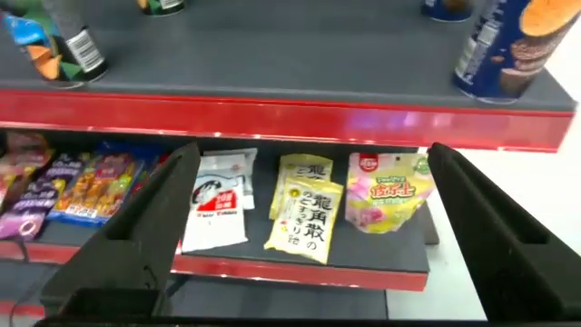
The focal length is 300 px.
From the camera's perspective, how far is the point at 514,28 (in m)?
0.23

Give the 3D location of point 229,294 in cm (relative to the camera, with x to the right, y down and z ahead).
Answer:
(-19.9, 42.5, 96.9)

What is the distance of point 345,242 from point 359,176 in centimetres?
17.2

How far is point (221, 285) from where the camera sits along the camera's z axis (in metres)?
0.99

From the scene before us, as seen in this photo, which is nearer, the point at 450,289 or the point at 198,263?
the point at 198,263

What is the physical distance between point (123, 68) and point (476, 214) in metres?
0.36

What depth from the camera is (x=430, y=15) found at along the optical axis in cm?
39.6

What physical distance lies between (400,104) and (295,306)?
837 millimetres

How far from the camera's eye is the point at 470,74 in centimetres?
27.4

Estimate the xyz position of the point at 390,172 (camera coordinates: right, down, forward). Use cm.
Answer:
(18.3, 1.3, 54.0)

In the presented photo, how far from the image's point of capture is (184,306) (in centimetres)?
95.5

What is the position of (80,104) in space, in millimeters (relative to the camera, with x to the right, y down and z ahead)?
(-223, -64, 312)

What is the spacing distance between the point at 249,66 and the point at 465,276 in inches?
46.92

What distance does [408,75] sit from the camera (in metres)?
0.31

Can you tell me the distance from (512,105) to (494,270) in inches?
9.98

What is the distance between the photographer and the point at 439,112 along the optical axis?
0.920ft

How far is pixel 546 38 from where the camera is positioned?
0.750 ft

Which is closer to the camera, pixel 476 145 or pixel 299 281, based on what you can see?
pixel 476 145

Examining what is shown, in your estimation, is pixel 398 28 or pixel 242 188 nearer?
pixel 398 28

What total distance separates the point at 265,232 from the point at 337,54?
43.2 centimetres

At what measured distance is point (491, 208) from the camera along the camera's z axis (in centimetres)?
8.9

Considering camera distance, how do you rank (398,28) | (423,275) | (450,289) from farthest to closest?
(450,289) > (423,275) > (398,28)

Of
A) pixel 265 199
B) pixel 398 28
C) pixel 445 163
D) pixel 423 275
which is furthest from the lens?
pixel 265 199
